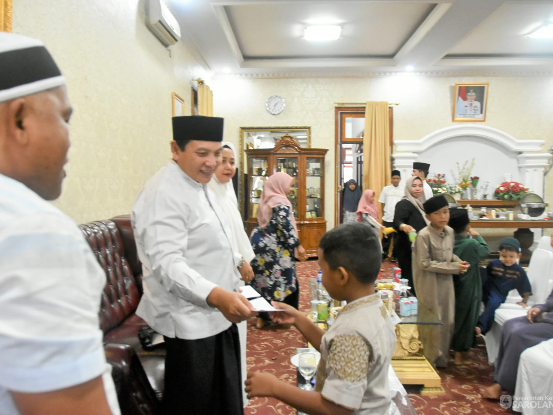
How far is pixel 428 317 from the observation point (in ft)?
8.61

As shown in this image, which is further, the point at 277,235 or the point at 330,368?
the point at 277,235

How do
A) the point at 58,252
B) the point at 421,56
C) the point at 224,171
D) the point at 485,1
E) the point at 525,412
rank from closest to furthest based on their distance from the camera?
1. the point at 58,252
2. the point at 525,412
3. the point at 224,171
4. the point at 485,1
5. the point at 421,56

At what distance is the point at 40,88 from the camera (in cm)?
49

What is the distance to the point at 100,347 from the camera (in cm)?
45

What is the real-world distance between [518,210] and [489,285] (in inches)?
191

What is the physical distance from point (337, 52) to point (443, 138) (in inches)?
99.7

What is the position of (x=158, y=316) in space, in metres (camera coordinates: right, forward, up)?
(-0.46, 1.47, -0.42)

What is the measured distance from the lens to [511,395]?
2465 millimetres

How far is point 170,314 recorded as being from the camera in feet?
4.76

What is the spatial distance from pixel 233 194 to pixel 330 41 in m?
4.03

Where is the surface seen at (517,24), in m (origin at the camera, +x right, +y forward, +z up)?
(3.41, 5.46, 2.59)

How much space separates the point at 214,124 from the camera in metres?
1.62

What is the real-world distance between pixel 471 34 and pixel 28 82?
6804 millimetres

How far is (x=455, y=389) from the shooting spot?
104 inches

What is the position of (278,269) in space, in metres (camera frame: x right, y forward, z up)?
(0.02, 3.56, -0.58)

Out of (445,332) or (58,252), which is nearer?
(58,252)

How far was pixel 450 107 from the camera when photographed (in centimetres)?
732

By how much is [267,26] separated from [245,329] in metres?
4.76

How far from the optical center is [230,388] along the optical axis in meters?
1.51

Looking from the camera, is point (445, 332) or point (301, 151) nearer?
point (445, 332)

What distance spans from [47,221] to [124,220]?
8.22 feet

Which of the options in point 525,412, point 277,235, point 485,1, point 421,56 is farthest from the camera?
point 421,56
